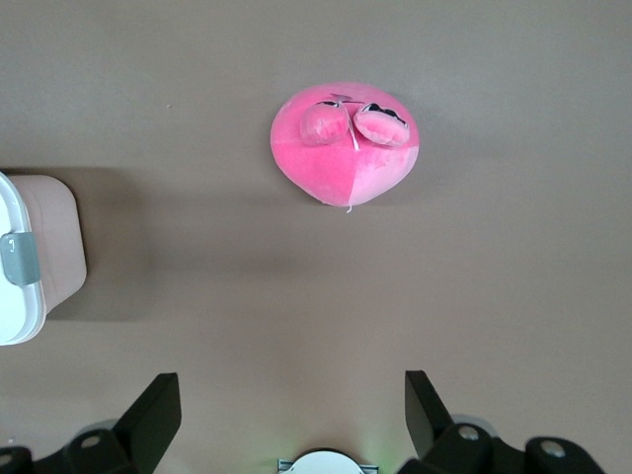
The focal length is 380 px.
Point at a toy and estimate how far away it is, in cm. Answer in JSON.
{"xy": [345, 144], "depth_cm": 40.5}
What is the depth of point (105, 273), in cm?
63.2
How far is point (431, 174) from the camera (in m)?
0.559
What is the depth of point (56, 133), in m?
0.578
